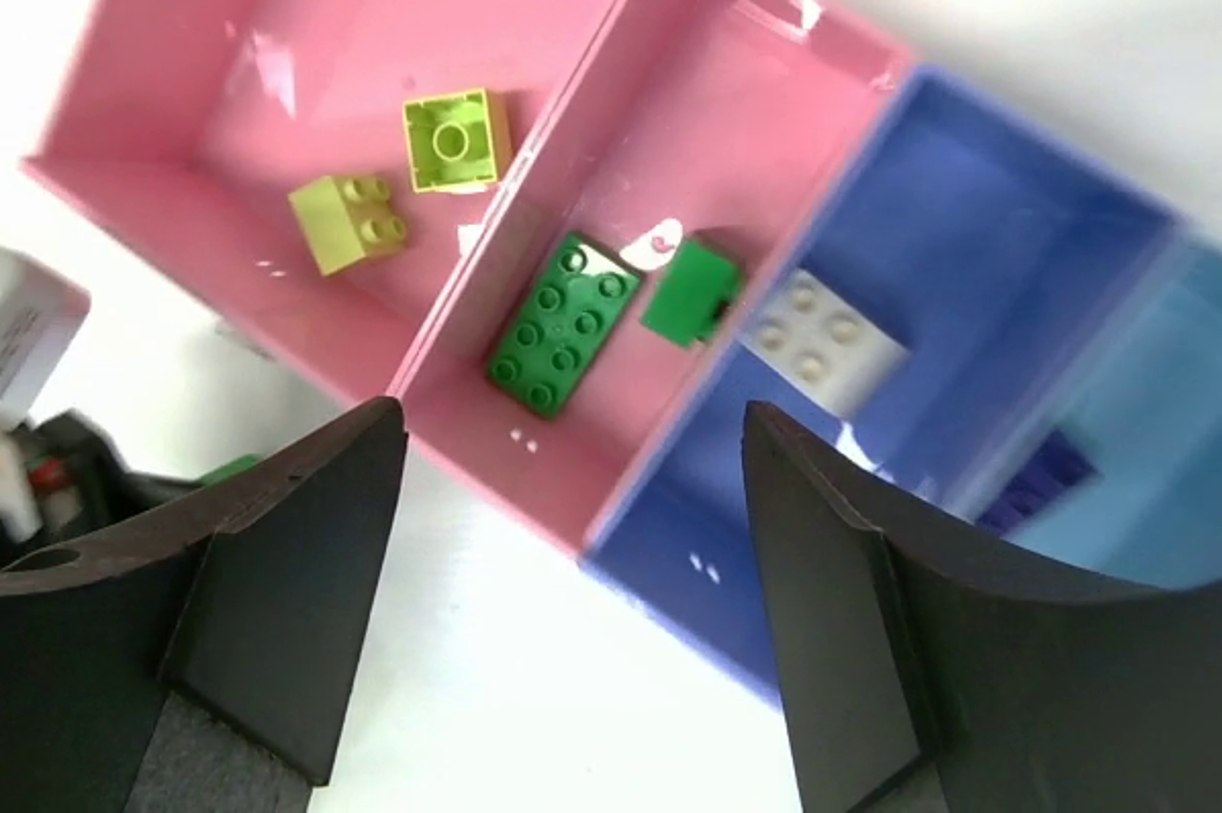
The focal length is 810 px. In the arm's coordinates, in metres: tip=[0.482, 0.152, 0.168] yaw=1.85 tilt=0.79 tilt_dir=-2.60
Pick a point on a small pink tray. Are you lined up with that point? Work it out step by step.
Small pink tray: at (746, 97)
Going straight down, the gripper lands at: (675, 338)
Gap right in the image ≈ 0.019 m
Gap up in the image ≈ 0.080 m
Image right, in the arm's axes = (cos(yaw), sin(yaw)) = (cos(1.85), sin(1.85)) = (-0.276, 0.961)
Image up, in the arm's axes = (-sin(yaw), cos(yaw)) = (-0.961, -0.276)
Move = gap right · image right + gap up · image up = 0.019 · (-0.276, 0.961) + 0.080 · (-0.961, -0.276) = (-0.082, -0.004) m
Target = tip + move = (0.482, 0.152) + (-0.082, -0.004) = (0.400, 0.148) m
Distance to move = √((-0.082)² + (-0.004)²) = 0.082 m
Lined up (within 0.02 m)? 0.082 ≥ 0.02, so no
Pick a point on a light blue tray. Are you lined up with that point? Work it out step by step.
Light blue tray: at (1173, 385)
Going straight down, the gripper lands at: (675, 338)
Gap right in the image ≈ 0.156 m
Gap up in the image ≈ -0.014 m
Image right, in the arm's axes = (cos(yaw), sin(yaw)) = (cos(1.85), sin(1.85)) = (-0.276, 0.961)
Image up, in the arm's axes = (-sin(yaw), cos(yaw)) = (-0.961, -0.276)
Move = gap right · image right + gap up · image up = 0.156 · (-0.276, 0.961) + (-0.014) · (-0.961, -0.276) = (-0.030, 0.154) m
Target = tip + move = (0.482, 0.152) + (-0.030, 0.154) = (0.452, 0.306) m
Distance to move = √((-0.030)² + 0.154²) = 0.157 m
Lined up (within 0.02 m)? 0.157 ≥ 0.02, so no
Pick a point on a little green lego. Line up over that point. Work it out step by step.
Little green lego: at (693, 287)
Going straight down, the gripper lands at: (675, 338)
Gap right in the image ≈ 0.006 m
Gap up in the image ≈ 0.016 m
Image right, in the arm's axes = (cos(yaw), sin(yaw)) = (cos(1.85), sin(1.85)) = (-0.276, 0.961)
Image up, in the arm's axes = (-sin(yaw), cos(yaw)) = (-0.961, -0.276)
Move = gap right · image right + gap up · image up = 0.006 · (-0.276, 0.961) + 0.016 · (-0.961, -0.276) = (-0.017, 0.001) m
Target = tip + move = (0.482, 0.152) + (-0.017, 0.001) = (0.465, 0.153) m
Distance to move = √((-0.017)² + 0.001²) = 0.017 m
Already lined up (within 0.02 m)? 0.017 < 0.02, so yes
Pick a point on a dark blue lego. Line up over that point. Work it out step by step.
Dark blue lego: at (1035, 487)
Going straight down, the gripper lands at: (675, 338)
Gap right in the image ≈ 0.116 m
Gap up in the image ≈ -0.049 m
Image right, in the arm's axes = (cos(yaw), sin(yaw)) = (cos(1.85), sin(1.85)) = (-0.276, 0.961)
Image up, in the arm's axes = (-sin(yaw), cos(yaw)) = (-0.961, -0.276)
Move = gap right · image right + gap up · image up = 0.116 · (-0.276, 0.961) + (-0.049) · (-0.961, -0.276) = (0.015, 0.125) m
Target = tip + move = (0.482, 0.152) + (0.015, 0.125) = (0.497, 0.277) m
Distance to move = √(0.015² + 0.125²) = 0.126 m
Already lined up (within 0.02 m)? 0.126 ≥ 0.02, so no
